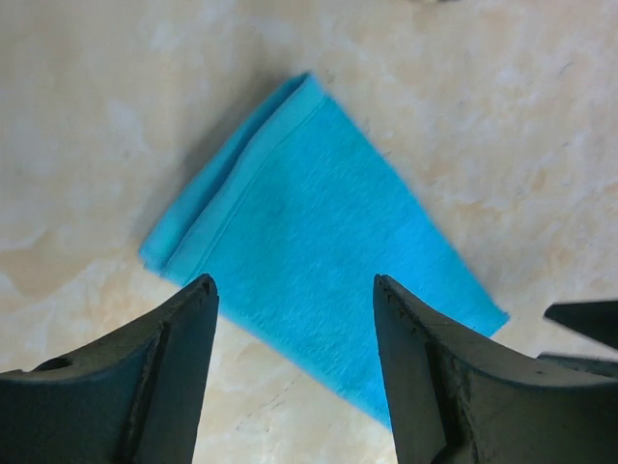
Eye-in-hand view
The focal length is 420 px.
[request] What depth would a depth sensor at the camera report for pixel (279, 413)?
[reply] about 27.1 cm
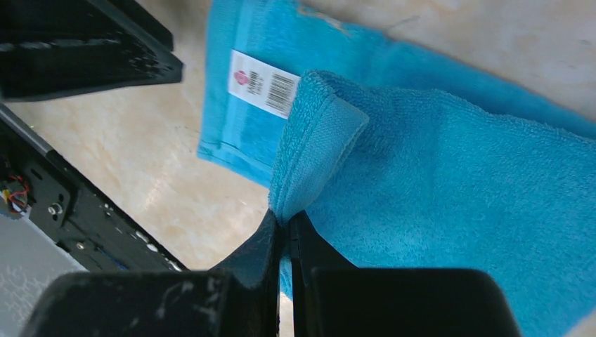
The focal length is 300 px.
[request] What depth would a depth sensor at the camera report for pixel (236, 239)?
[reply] about 26.8 cm
